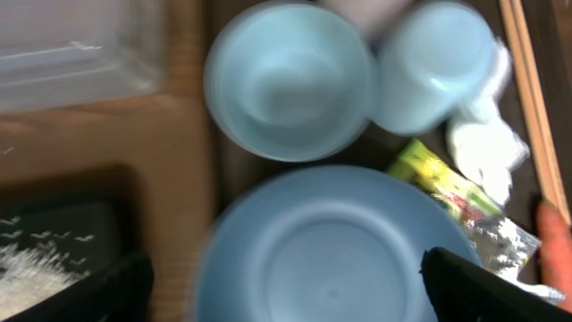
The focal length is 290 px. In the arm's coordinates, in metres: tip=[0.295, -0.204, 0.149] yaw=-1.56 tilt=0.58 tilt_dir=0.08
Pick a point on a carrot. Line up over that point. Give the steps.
Carrot: at (555, 235)
Where the gripper would land: (294, 222)
Offset right in the image ≈ 0.200 m
Offset up in the image ≈ -0.004 m
Image right, in the arm's axes = (cos(yaw), sin(yaw)) = (cos(-1.56), sin(-1.56)) = (0.011, -1.000)
Image up, in the arm's axes = (-sin(yaw), cos(yaw)) = (1.000, 0.011)
Move = offset right × image right + offset up × image up = 0.200 × (0.011, -1.000) + (-0.004) × (1.000, 0.011) = (-0.002, -0.200) m
Target = tip + move = (0.295, -0.204) + (-0.002, -0.200) = (0.293, -0.404) m
Length of the move = √((-0.002)² + (-0.200)²) = 0.200 m
Lined up before moving (within 0.02 m)? 0.200 ≥ 0.02, so no
